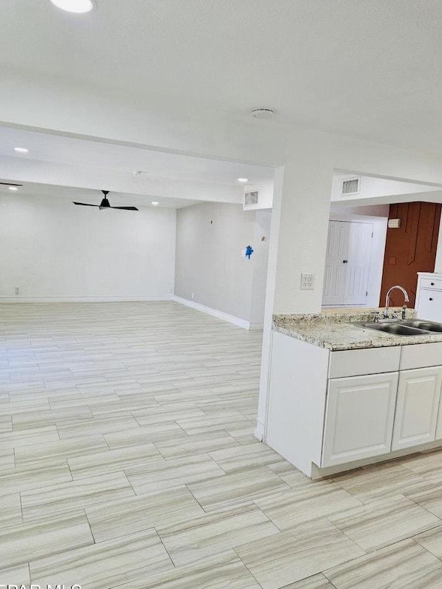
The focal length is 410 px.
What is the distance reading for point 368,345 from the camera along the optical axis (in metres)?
2.57

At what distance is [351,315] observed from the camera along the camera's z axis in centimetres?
333

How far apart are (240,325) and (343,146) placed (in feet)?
15.8

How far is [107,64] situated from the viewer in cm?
209

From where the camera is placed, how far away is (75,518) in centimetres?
214

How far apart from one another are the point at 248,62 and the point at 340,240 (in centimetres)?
720

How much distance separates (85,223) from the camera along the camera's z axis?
378 inches

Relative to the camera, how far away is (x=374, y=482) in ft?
8.59

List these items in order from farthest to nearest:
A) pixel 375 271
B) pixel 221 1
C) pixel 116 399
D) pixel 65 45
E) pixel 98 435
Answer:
pixel 375 271 > pixel 116 399 > pixel 98 435 > pixel 65 45 > pixel 221 1

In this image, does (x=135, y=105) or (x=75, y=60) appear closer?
(x=75, y=60)

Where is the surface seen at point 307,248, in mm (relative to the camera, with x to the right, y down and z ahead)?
(651, -345, 3095)

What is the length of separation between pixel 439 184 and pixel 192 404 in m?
3.03

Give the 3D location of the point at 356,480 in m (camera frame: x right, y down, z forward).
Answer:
(0.88, 1.21, 2.64)

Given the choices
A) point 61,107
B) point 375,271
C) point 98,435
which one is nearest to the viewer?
point 61,107

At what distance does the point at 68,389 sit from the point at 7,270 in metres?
6.06

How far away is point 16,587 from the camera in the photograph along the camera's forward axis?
1.70 metres

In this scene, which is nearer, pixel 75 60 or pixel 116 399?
pixel 75 60

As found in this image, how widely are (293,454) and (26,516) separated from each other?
166 centimetres

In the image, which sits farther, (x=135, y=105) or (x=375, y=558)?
(x=135, y=105)

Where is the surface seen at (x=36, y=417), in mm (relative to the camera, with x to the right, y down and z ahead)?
(-1524, 1012, 3361)

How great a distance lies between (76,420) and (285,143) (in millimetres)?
2704

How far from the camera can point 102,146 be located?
4.43 metres

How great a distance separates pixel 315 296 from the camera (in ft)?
10.4
